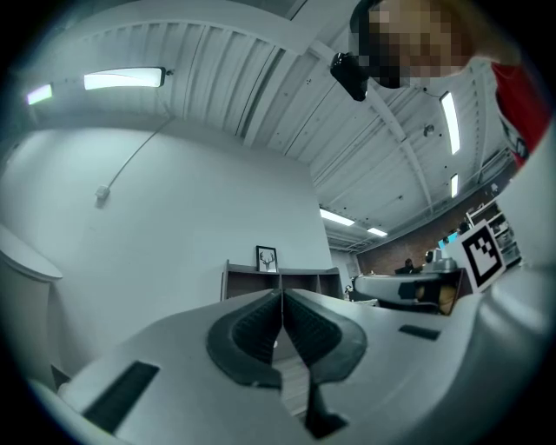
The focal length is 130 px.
What is the true 3D distance from the spot at pixel (182, 204) to the spot at pixel (231, 188)?
[A] 77 centimetres [B] 42 centimetres
=> B
How distant is the spot at pixel (231, 244) from the spot at pixel (246, 209)?
[A] 33 centimetres [B] 110 centimetres [C] 60 centimetres
=> A
distance camera the spot at pixel (208, 186)
[A] 180 centimetres [B] 96 centimetres
=> B
Distance of the spot at pixel (208, 186) relative to the spot at pixel (322, 229)?
[A] 119 centimetres [B] 394 centimetres [C] 216 centimetres
=> A
For my depth test, please say which of the spot at pixel (246, 209) and the spot at pixel (182, 204) is the farther object.
[A] the spot at pixel (182, 204) [B] the spot at pixel (246, 209)
=> B
From the camera, how far is the spot at pixel (231, 188)?
[A] 24 centimetres [B] 51 centimetres [C] 107 centimetres [D] 225 centimetres
=> C
